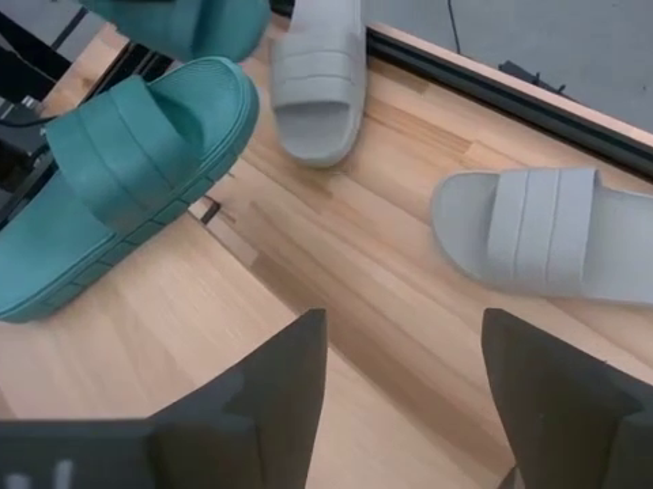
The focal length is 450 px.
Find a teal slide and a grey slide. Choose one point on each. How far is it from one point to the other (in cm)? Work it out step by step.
Teal slide: at (150, 141), depth ≈ 27.8 cm
Grey slide: at (546, 235), depth ≈ 32.9 cm
Gap across the image ≈ 27.6 cm
Depth gap = 32.9 - 27.8 = 5.1 cm
Total distance = √(gap across the image² + depth gap²) = √(27.6² + 5.1²) = 28.1 cm
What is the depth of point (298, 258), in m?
0.452
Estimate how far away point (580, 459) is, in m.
0.069
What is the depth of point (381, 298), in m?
0.412
